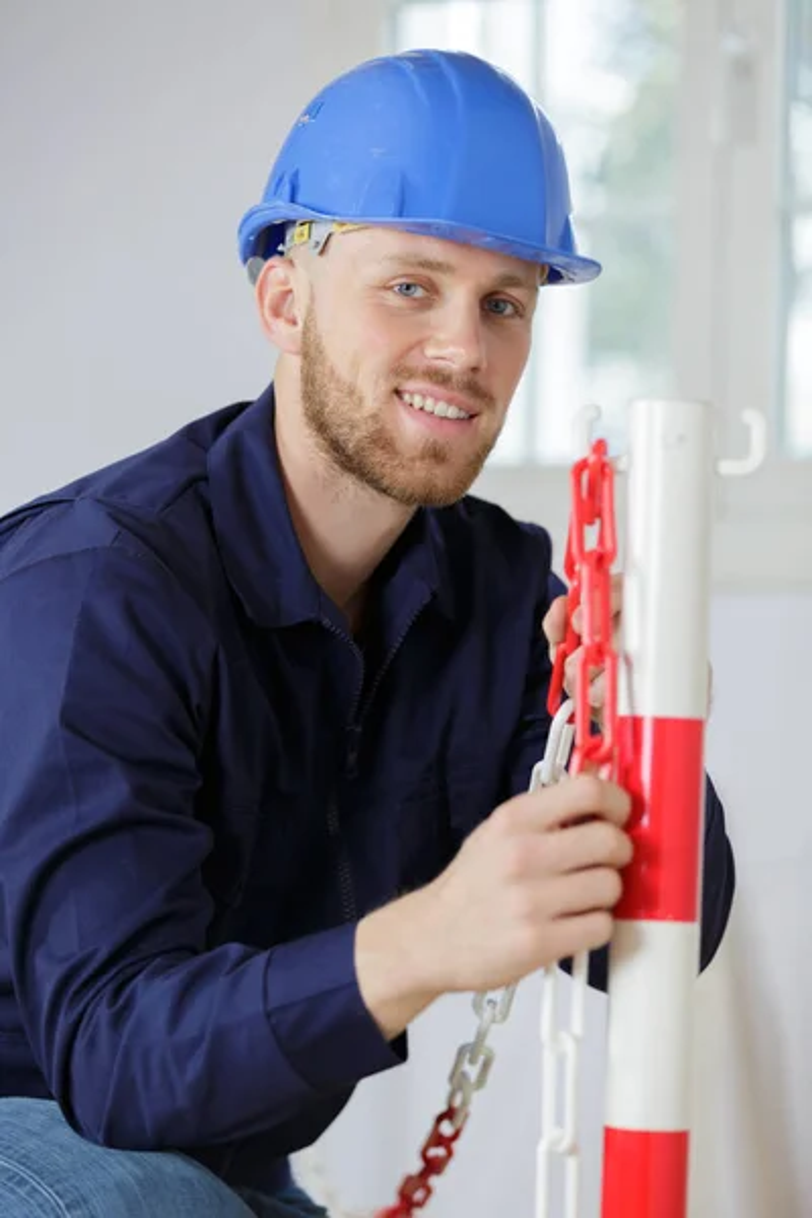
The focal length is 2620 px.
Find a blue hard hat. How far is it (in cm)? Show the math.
Location: (427, 161)
Endpoints: (285, 149), (565, 177)
Span in the image = sqrt((565 - 285)**2 + (177 - 149)**2) = 281 px
Physical span ~ 19.7 cm
Depth = focal length * physical span / span in the image = 2620 * 19.7 / 281 = 183.7 cm
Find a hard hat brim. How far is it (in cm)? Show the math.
Location: (431, 228)
Endpoints: (244, 220), (601, 268)
Span in the image = sqrt((601 - 244)**2 + (268 - 220)**2) = 360 px
Physical span ~ 27.0 cm
Depth = focal length * physical span / span in the image = 2620 * 27.0 / 360 = 196.5 cm
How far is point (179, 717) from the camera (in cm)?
173.3
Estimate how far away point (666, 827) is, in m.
1.432
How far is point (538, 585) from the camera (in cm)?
209.5
